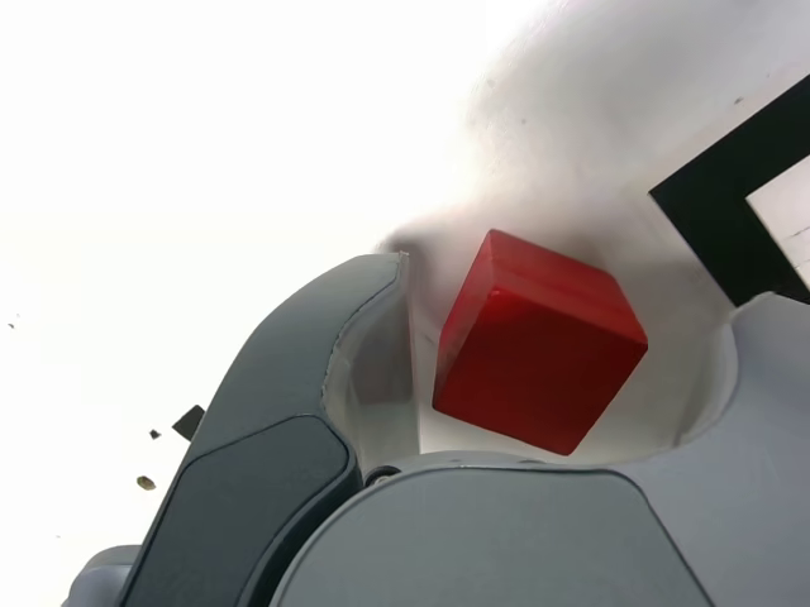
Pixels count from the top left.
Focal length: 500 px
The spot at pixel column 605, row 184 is 0.0 cm above the work surface.
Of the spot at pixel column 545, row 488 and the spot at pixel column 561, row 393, the spot at pixel column 561, row 393 is lower.
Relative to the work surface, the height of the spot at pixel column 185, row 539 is 10.5 cm.
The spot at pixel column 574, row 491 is 10.0 cm above the work surface.
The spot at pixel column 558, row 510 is 10.2 cm above the work surface.
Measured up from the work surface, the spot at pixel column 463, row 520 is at 10.3 cm.
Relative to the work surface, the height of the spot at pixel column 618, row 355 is 4.0 cm.
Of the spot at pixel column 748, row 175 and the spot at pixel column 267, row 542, the spot at pixel column 748, row 175 is lower.
